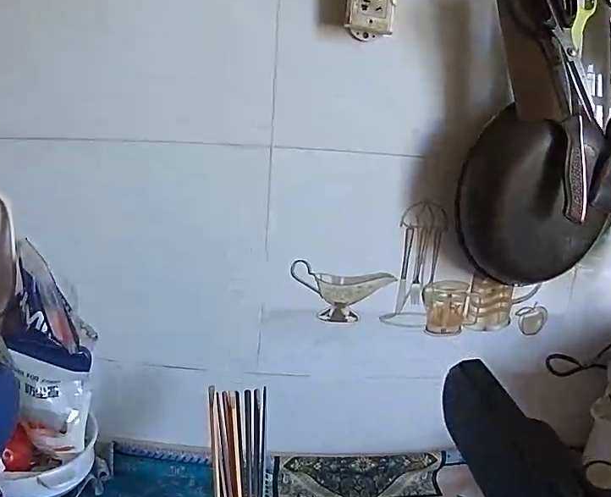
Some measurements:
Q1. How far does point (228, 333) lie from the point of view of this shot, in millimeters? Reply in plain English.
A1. Point (228, 333) appears at a camera distance of 666 mm.

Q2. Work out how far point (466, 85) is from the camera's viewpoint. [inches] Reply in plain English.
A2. Point (466, 85) sits 24.0 in from the camera.

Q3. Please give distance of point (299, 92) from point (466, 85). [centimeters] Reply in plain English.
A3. The distance separating point (299, 92) and point (466, 85) is roughly 21.2 cm.

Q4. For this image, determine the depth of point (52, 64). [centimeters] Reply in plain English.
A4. The distance between the lens and point (52, 64) is 56.3 cm.

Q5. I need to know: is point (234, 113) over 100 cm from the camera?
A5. no

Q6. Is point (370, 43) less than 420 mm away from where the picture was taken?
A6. no

